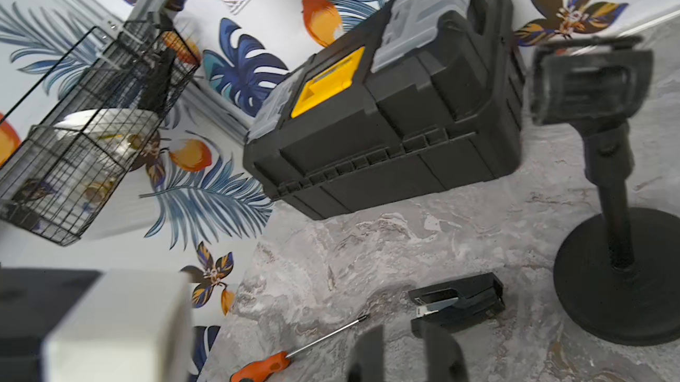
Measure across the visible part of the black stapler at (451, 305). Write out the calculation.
Real size ≈ 9.8 cm
Edges: (416, 314), (502, 294)
Size in pixels = √((502 - 416)² + (314 - 294)²) = 88 px
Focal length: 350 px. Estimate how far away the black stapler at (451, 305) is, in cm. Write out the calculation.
Distance from the camera = focal length × real size / size in pixels = 350 × 9.8 / 88 = 39.0 cm
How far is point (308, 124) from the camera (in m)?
0.461
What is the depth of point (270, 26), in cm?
60.3
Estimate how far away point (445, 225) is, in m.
0.467
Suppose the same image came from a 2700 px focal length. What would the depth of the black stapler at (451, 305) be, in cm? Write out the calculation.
Distance from the camera = focal length × real size / size in pixels = 2700 × 9.8 / 88 = 300.7 cm
